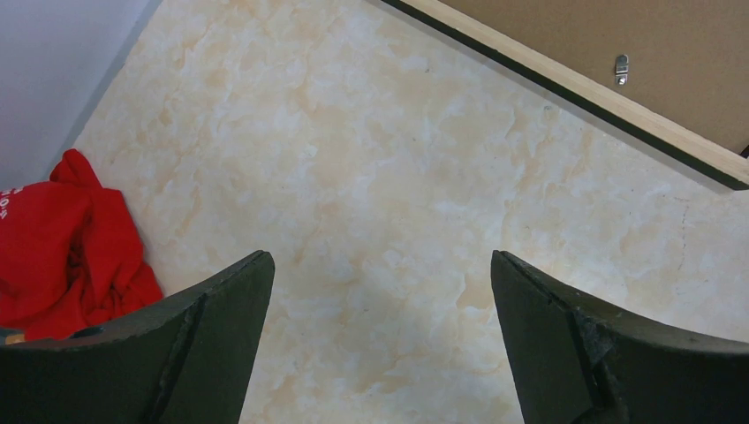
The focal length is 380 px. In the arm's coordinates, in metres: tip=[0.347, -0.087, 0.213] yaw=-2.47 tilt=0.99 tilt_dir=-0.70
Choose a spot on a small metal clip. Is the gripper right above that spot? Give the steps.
Small metal clip: at (622, 66)
Spot straight below the gripper: (445, 253)
Error right in the picture ≈ 0.145 m
Error up in the picture ≈ 0.152 m
Picture right, in the arm's axes = (cos(yaw), sin(yaw)) = (cos(-2.47), sin(-2.47)) = (-0.783, -0.622)
Picture up, in the arm's axes = (-sin(yaw), cos(yaw)) = (0.622, -0.783)
Move = error right * picture right + error up * picture up = 0.145 * (-0.783, -0.622) + 0.152 * (0.622, -0.783) = (-0.019, -0.209) m
New position = tip + move = (0.347, -0.087) + (-0.019, -0.209) = (0.328, -0.296) m
Distance to move = sqrt((-0.019)^2 + (-0.209)^2) = 0.210 m
Lined up (within 0.02 m)? 0.210 >= 0.02, so no
